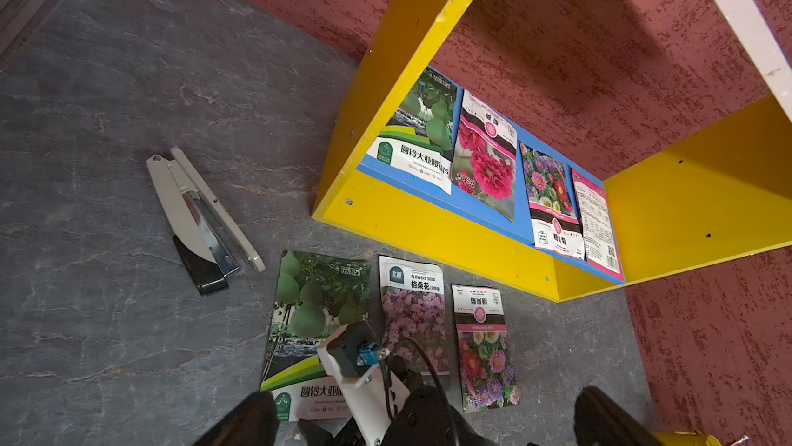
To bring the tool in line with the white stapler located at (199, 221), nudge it left.
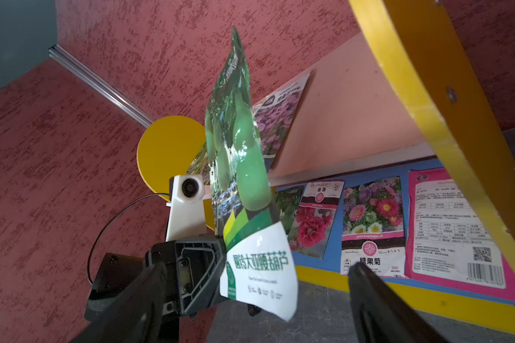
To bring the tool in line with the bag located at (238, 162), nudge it left.
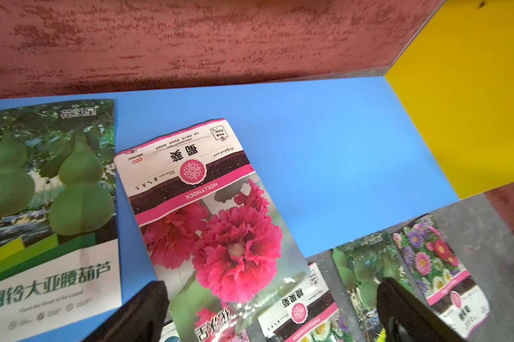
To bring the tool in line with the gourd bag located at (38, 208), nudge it left.
